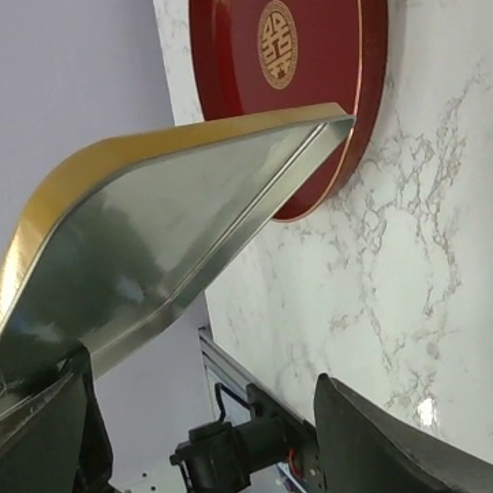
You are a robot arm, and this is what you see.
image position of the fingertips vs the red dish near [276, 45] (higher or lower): lower
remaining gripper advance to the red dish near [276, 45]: 397 millimetres
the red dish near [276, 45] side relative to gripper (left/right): right
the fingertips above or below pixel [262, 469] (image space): above
